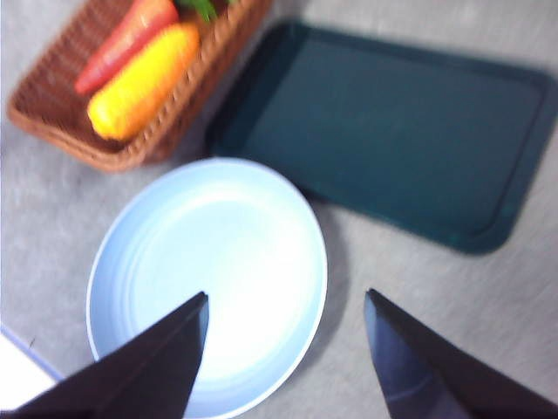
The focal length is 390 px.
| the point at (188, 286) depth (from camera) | 0.328 metres |
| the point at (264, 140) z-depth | 0.360 metres |
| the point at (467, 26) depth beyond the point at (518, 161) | 0.059 metres |
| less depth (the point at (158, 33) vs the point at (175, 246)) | the point at (175, 246) |
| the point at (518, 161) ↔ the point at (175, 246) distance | 0.280 metres |
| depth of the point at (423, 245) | 0.287 metres |
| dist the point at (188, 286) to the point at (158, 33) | 0.269 metres |
